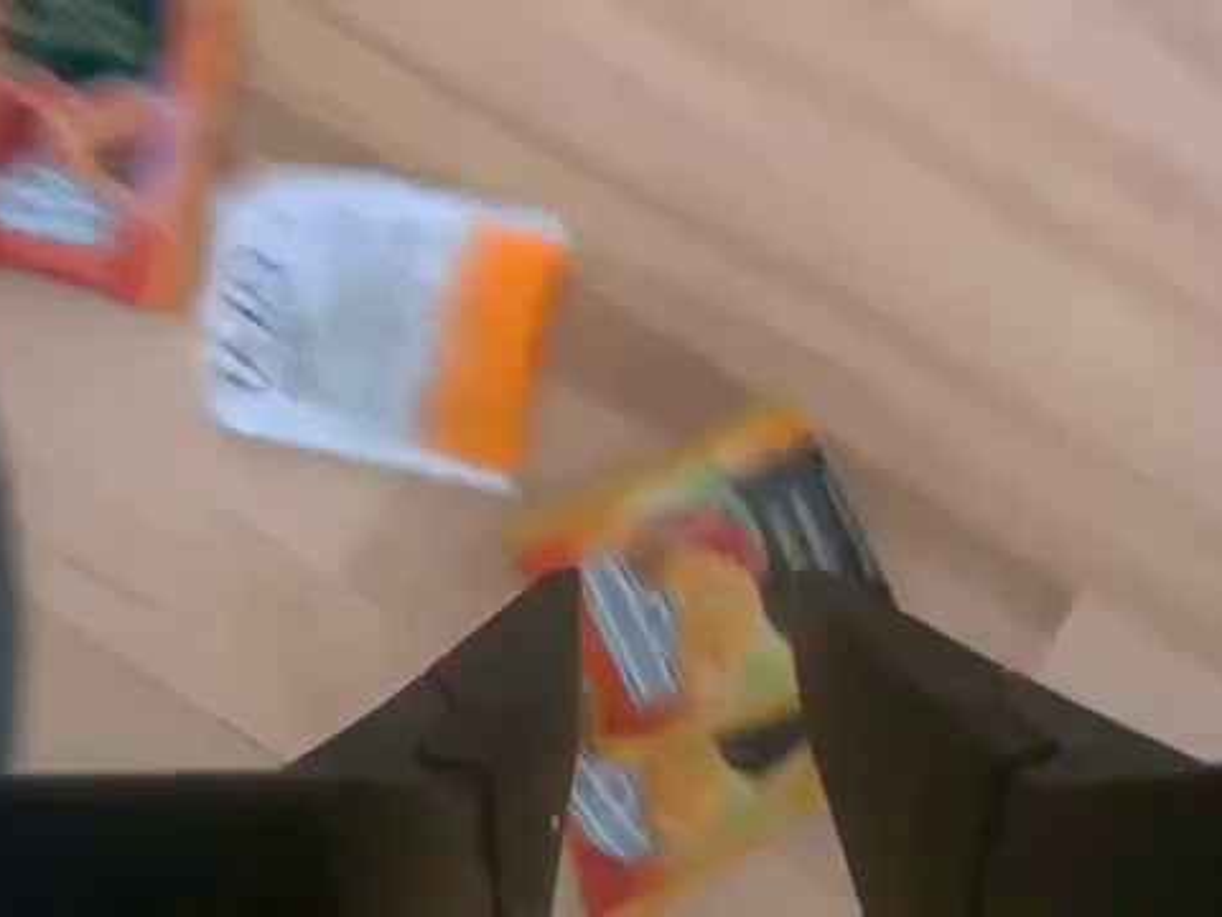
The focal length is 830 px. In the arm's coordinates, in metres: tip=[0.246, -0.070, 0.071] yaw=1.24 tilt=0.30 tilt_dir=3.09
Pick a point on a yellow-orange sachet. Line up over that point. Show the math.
Yellow-orange sachet: pixel (698, 635)
Where the gripper would land: (692, 521)
Error right in the image ≈ 0.002 m
Error up in the image ≈ -0.025 m
Image right, in the arm's axes = (cos(yaw), sin(yaw)) = (cos(1.24), sin(1.24)) = (0.325, 0.946)
Image up, in the arm's axes = (-sin(yaw), cos(yaw)) = (-0.946, 0.325)
Move = error right · image right + error up · image up = 0.002 · (0.325, 0.946) + (-0.025) · (-0.946, 0.325) = (0.024, -0.006) m
Goal = tip + move = (0.246, -0.070) + (0.024, -0.006) = (0.270, -0.076) m
Length of the move = √(0.024² + (-0.006)²) = 0.025 m
Lined up to begin with (within 0.02 m)? 0.025 ≥ 0.02, so no
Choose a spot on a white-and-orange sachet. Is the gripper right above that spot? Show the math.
White-and-orange sachet: pixel (383, 322)
Where the gripper would land: (692, 521)
Error right in the image ≈ -0.072 m
Error up in the image ≈ 0.046 m
Image right, in the arm's axes = (cos(yaw), sin(yaw)) = (cos(1.24), sin(1.24)) = (0.325, 0.946)
Image up, in the arm's axes = (-sin(yaw), cos(yaw)) = (-0.946, 0.325)
Move = error right · image right + error up · image up = -0.072 · (0.325, 0.946) + 0.046 · (-0.946, 0.325) = (-0.067, -0.053) m
Goal = tip + move = (0.246, -0.070) + (-0.067, -0.053) = (0.179, -0.123) m
Length of the move = √((-0.067)² + (-0.053)²) = 0.085 m
Lined up (within 0.02 m)? 0.085 ≥ 0.02, so no
